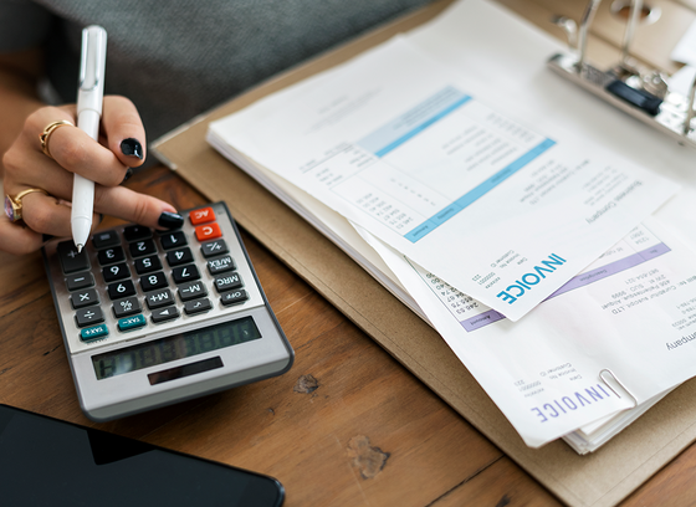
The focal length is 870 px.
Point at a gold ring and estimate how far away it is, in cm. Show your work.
Position in the image: (16, 204)
Opposite edges: (5, 214), (42, 189)
Apparent size = √((42 − 5)² + (214 − 189)²) = 45 px
Actual size ≈ 2.4 cm
Depth = focal length × actual size ÷ apparent size = 870 × 2.4 ÷ 45 = 46.4 cm
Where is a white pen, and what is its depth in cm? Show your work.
Position in the image: (87, 124)
Opposite edges: (80, 249), (95, 25)
Apparent size = √((95 − 80)² + (249 − 25)²) = 225 px
Actual size ≈ 12.4 cm
Depth = focal length × actual size ÷ apparent size = 870 × 12.4 ÷ 225 = 47.9 cm
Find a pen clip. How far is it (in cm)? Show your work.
Position in the image: (92, 57)
Opposite edges: (88, 91), (96, 25)
Apparent size = √((96 − 88)² + (91 − 25)²) = 66 px
Actual size ≈ 3.7 cm
Depth = focal length × actual size ÷ apparent size = 870 × 3.7 ÷ 66 = 48.8 cm
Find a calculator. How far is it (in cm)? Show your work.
Position in the image: (162, 315)
Opposite edges: (57, 312), (274, 315)
Apparent size = √((274 − 57)² + (315 − 312)²) = 217 px
Actual size ≈ 10.9 cm
Depth = focal length × actual size ÷ apparent size = 870 × 10.9 ÷ 217 = 43.7 cm
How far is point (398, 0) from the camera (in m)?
0.67
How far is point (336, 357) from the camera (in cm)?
44.3
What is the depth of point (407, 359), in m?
0.43
